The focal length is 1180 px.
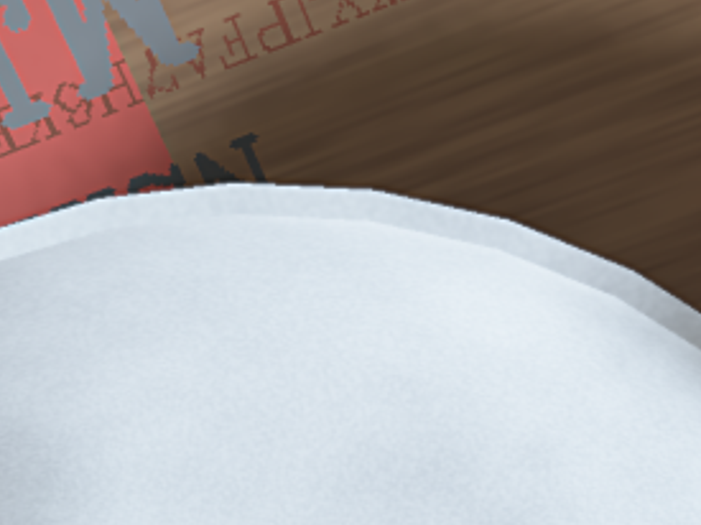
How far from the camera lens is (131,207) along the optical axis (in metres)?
0.11

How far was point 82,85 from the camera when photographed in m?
0.14

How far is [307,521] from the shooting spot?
156 mm

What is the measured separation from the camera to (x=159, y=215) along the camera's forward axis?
4.32 inches

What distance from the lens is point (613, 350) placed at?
0.424 feet

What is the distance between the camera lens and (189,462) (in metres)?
0.15

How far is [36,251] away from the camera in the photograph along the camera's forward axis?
0.369 feet
